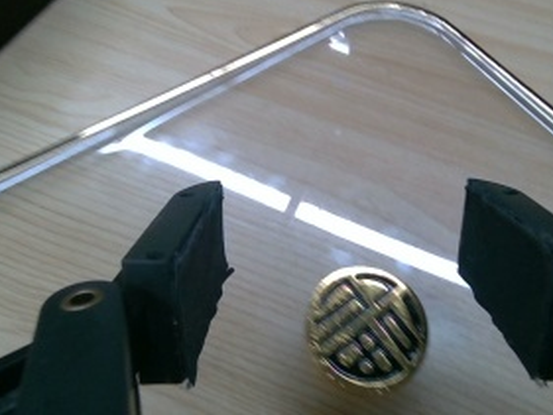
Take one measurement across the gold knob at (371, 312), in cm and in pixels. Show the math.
Physical size ≈ 3.2 cm
Opposite edges: (353, 384), (382, 270)
Size in the image = √((382 - 353)² + (384 - 270)²) = 118 px
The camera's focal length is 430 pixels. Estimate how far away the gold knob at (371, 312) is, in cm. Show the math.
Distance from the camera = focal length · physical size / size in the image = 430 · 3.2 / 118 = 11.7 cm
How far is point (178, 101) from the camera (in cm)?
18.9
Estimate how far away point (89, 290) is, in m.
0.07
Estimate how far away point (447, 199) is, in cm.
16.6
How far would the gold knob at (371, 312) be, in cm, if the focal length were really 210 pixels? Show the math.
Distance from the camera = focal length · physical size / size in the image = 210 · 3.2 / 118 = 5.7 cm
